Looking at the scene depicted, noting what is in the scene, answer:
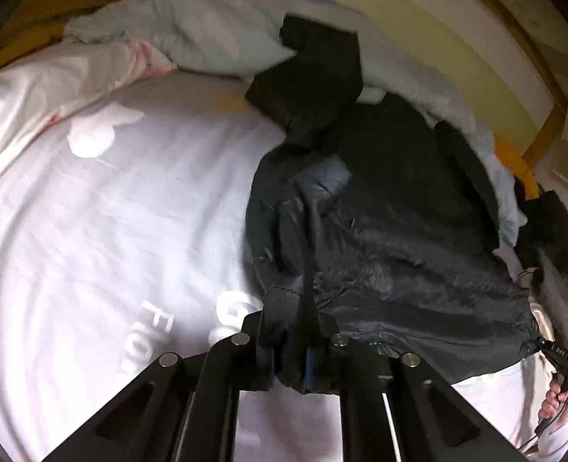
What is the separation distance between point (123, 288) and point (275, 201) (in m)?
0.134

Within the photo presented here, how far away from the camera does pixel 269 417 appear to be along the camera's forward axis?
10.1 cm

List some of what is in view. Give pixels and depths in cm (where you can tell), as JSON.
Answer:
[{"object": "pink-patterned cloth", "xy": [70, 79]}, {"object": "black puffer jacket", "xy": [393, 231]}, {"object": "white bed sheet", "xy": [115, 227], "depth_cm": 14.5}]

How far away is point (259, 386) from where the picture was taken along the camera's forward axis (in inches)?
2.77

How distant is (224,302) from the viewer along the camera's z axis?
144mm

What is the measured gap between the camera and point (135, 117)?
0.240 m

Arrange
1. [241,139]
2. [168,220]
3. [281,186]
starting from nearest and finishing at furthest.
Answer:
[168,220]
[281,186]
[241,139]

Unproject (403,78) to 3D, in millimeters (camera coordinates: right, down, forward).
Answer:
(301, -388, 443)

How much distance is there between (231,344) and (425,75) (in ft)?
2.683

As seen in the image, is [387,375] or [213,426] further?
[387,375]

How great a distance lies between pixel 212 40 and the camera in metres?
0.362

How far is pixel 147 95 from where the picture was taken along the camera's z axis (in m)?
0.291

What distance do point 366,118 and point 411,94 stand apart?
221mm

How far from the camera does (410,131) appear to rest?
40.9 centimetres

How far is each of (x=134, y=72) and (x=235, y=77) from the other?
0.231m

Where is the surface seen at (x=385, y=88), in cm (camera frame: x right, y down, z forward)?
(24.4, -34.5, 45.3)

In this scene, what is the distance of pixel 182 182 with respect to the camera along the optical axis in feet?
0.648

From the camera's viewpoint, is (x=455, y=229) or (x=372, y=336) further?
(x=455, y=229)
